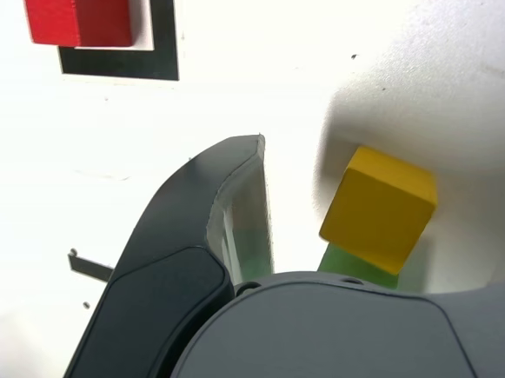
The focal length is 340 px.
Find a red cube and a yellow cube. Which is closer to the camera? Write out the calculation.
Red cube: at (77, 6), depth ≈ 18.1 cm
Yellow cube: at (381, 210), depth ≈ 14.7 cm
Compare the depths: 14.7 < 18.1
Closer to the camera: yellow cube
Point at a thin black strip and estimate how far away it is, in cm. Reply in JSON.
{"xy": [156, 64], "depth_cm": 21.7}
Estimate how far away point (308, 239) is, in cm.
21.4
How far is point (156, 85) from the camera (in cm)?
22.3
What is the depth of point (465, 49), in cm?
15.0
